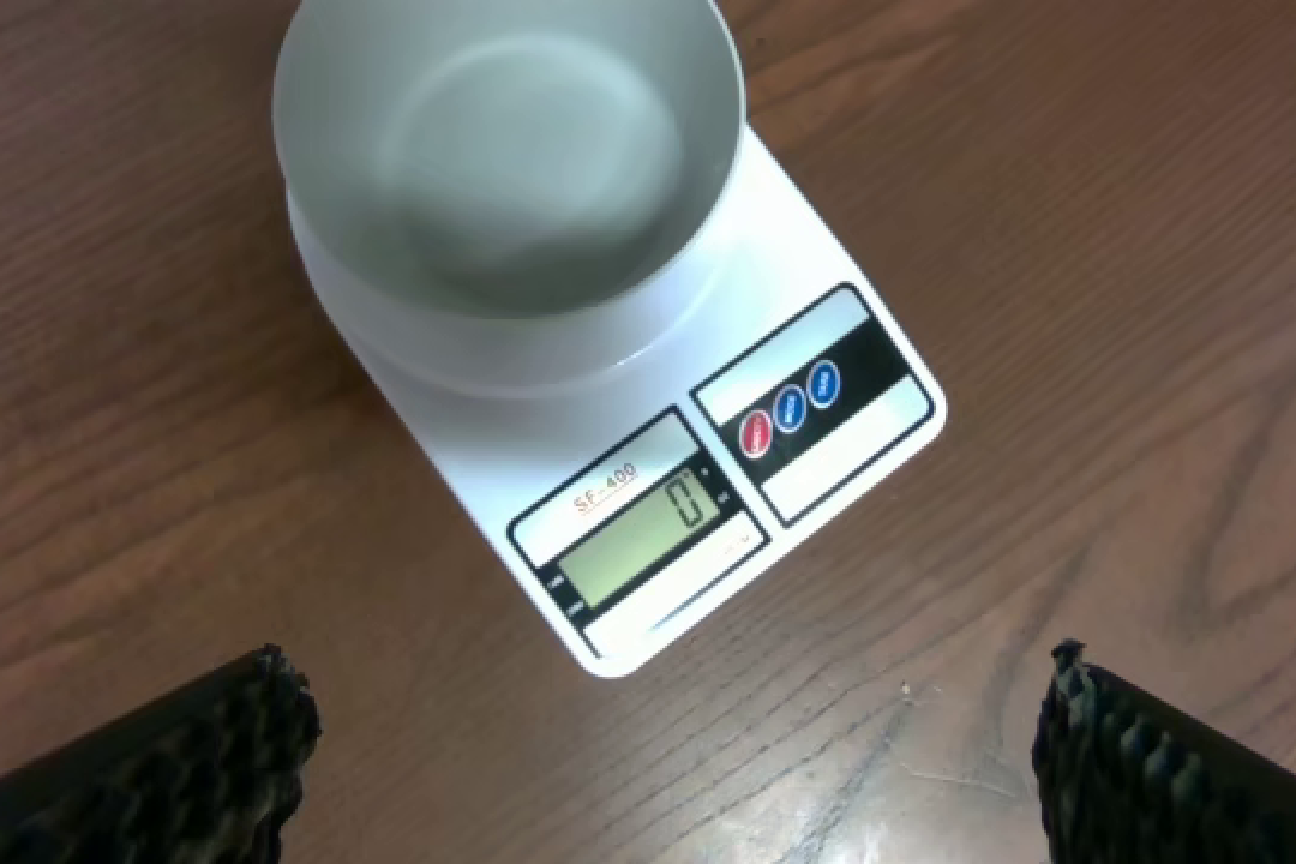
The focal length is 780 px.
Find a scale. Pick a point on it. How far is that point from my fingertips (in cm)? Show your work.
Where the fingertips would meet: at (673, 708), depth ≈ 9.5 cm
Scale: at (644, 476), depth ≈ 25.1 cm
Ahead = object depth − fingertip depth = 25.1 − 9.5 = 15.6 cm
Right of the fingertips ≈ -1.1 cm
Down from the fingertips ≈ -2.0 cm
Distance = √(ahead² + right² + down²) = √(15.6² + (-1.1)² + (-2.0)²) = 15.8 cm
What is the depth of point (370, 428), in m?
0.266
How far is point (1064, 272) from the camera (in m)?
0.293
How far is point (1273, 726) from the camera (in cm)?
27.6
